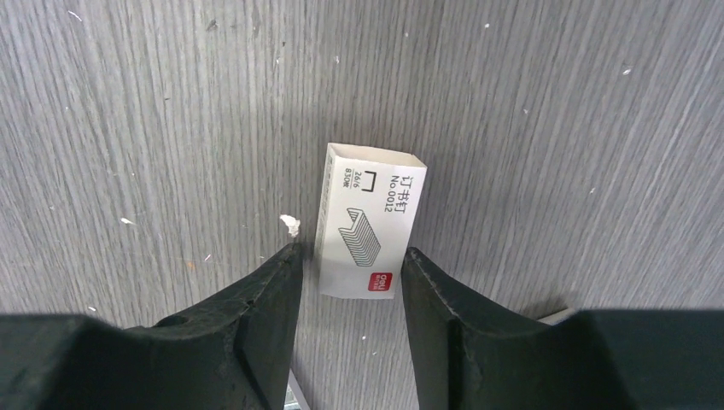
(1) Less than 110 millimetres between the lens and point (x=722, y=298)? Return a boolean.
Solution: False
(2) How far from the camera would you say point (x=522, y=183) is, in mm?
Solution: 142 millimetres.
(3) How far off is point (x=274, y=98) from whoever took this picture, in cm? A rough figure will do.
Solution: Estimated at 12 centimetres.
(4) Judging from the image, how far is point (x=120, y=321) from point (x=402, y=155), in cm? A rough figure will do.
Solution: Around 14 centimetres, point to point.
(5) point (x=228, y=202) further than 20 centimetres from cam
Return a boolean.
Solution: False
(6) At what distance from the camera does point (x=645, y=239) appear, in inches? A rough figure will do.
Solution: Somewhere near 6 inches.
